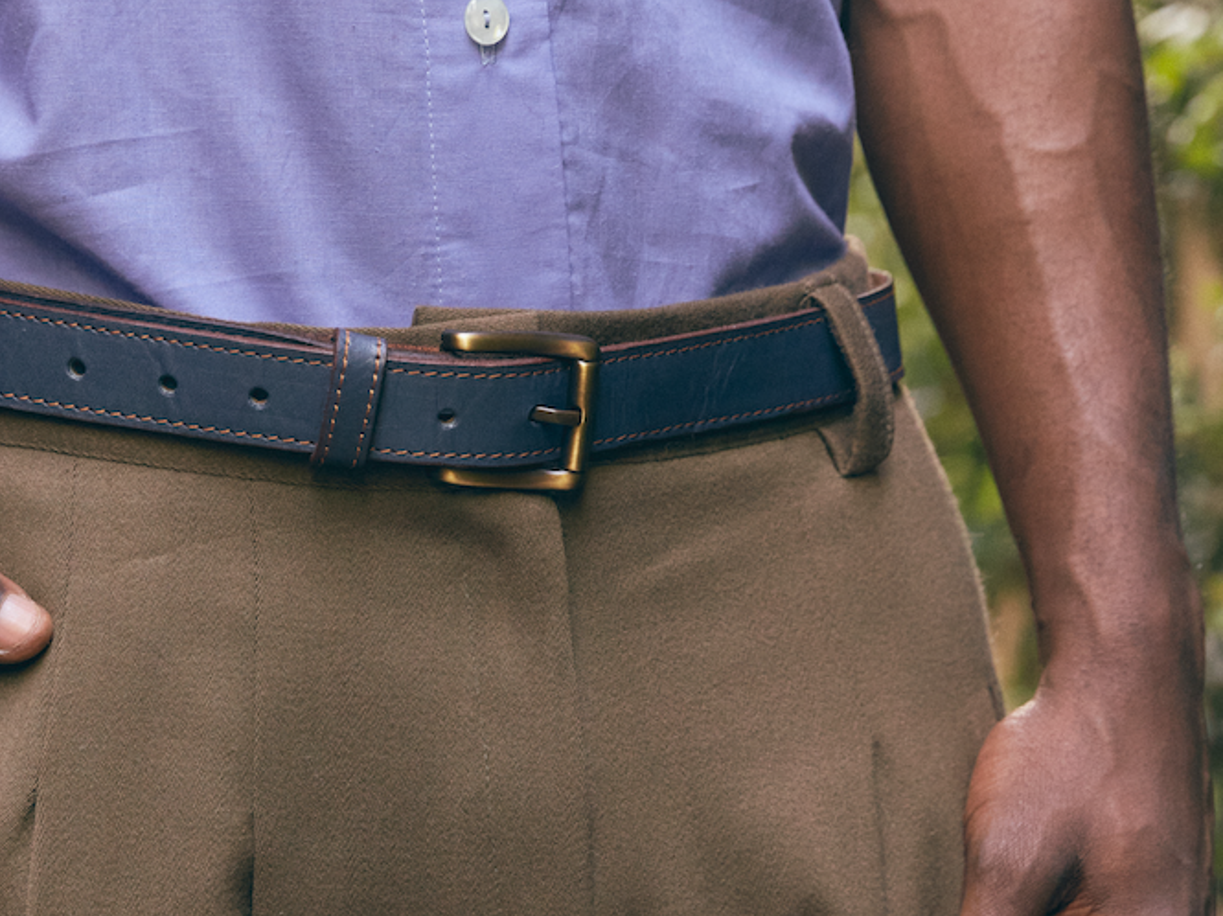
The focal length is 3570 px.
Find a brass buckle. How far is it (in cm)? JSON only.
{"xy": [539, 414], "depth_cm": 100.2}
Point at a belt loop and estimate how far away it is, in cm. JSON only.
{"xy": [872, 387], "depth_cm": 107.6}
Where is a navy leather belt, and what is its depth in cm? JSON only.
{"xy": [354, 377], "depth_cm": 98.7}
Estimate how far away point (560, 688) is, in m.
1.010
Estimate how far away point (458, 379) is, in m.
0.997
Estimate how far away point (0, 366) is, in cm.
101.4
